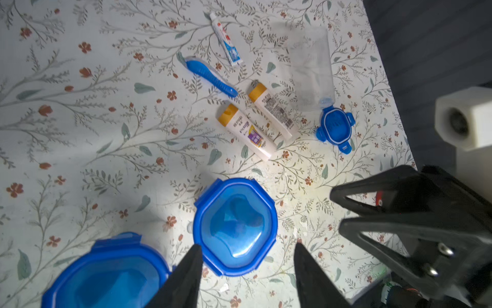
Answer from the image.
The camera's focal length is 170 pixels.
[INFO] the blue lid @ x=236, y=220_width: 0.079m
